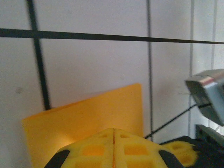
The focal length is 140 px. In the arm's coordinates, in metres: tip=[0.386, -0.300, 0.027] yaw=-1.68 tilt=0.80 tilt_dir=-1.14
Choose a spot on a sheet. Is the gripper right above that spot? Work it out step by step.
Sheet: at (87, 115)
Spot straight below the gripper: (100, 128)
Offset right in the picture ≈ -0.010 m
Offset up in the picture ≈ 0.012 m
Picture right, in the arm's axes = (cos(yaw), sin(yaw)) = (cos(-1.68), sin(-1.68)) = (-0.109, -0.994)
Picture up, in the arm's axes = (-sin(yaw), cos(yaw)) = (0.994, -0.109)
Move = offset right · picture right + offset up · picture up = -0.010 · (-0.109, -0.994) + 0.012 · (0.994, -0.109) = (0.013, 0.009) m
Goal = tip + move = (0.386, -0.300) + (0.013, 0.009) = (0.399, -0.291) m
Length of the move = √(0.013² + 0.009²) = 0.016 m
Lined up (within 0.02 m)? 0.016 < 0.02, so yes
